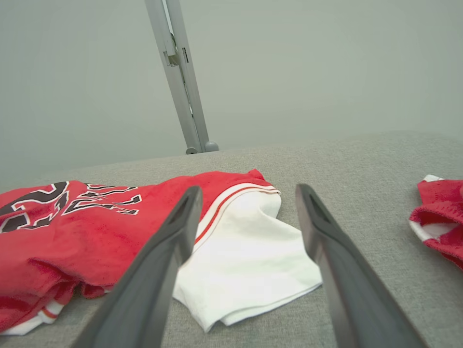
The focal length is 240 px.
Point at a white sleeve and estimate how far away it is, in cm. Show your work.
Position in the image: (245, 256)
Edges: (215, 220), (261, 314)
Apparent span = √((261 − 215)² + (314 − 220)²) = 105 px
True span ≈ 8.5 cm
Depth = focal length × true span / apparent span = 240 × 8.5 / 105 = 19.4 cm
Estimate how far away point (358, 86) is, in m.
0.627
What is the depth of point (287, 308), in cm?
16.6
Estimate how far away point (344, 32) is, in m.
0.560
